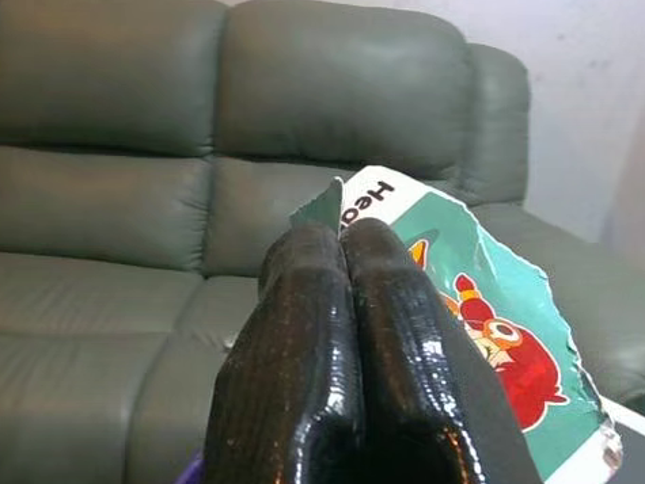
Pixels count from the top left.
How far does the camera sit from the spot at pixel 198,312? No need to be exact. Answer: 0.94 metres
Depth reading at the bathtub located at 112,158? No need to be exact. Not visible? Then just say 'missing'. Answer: missing
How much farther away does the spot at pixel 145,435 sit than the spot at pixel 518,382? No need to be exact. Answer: 0.59 metres
